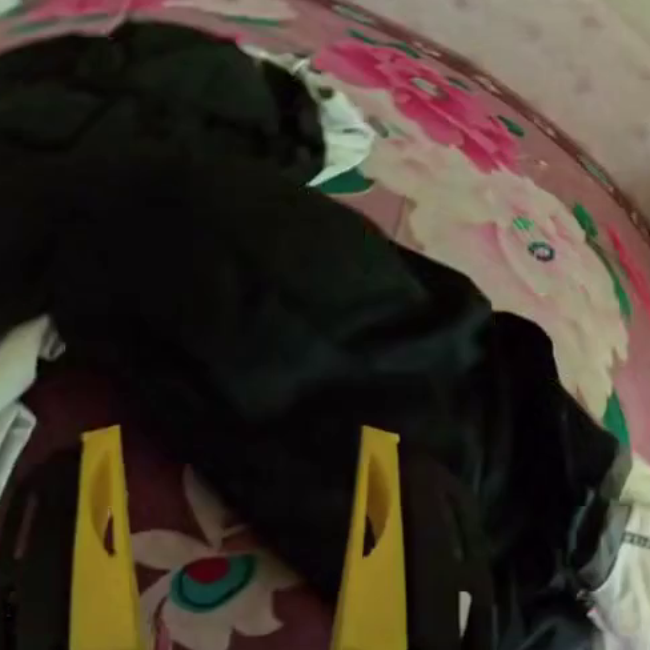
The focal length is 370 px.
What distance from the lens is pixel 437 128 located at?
27.28 inches

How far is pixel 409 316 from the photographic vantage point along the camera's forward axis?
0.250 meters

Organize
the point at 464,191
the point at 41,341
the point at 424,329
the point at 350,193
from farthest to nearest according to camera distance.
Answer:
the point at 464,191
the point at 350,193
the point at 424,329
the point at 41,341

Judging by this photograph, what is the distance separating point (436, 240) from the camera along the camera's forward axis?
0.457 m

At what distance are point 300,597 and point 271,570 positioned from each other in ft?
0.087

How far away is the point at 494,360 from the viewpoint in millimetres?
303

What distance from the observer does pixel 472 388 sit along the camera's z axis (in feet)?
0.925

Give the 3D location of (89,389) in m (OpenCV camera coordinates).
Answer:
(-0.146, 0.034, 0.202)

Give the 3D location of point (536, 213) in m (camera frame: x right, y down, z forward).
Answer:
(0.405, -0.230, 0.680)

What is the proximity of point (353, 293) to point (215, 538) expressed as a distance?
6.67 inches

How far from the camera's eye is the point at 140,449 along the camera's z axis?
0.197 metres

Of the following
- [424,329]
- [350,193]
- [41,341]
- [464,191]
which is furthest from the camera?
[464,191]

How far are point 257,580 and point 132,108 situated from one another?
398 mm

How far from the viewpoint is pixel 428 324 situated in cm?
25.3

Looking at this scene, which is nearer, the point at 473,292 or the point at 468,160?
the point at 473,292

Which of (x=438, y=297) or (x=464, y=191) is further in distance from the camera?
(x=464, y=191)

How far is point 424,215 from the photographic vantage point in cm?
47.9

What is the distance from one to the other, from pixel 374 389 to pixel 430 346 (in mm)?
51

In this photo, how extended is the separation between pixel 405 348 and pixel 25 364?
23.2 centimetres

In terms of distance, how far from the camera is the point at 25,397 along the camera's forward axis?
18.3 cm

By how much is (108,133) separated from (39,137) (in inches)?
2.32

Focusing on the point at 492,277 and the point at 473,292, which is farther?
the point at 492,277

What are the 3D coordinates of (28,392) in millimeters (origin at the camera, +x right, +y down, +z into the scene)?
(-185, 32, 185)
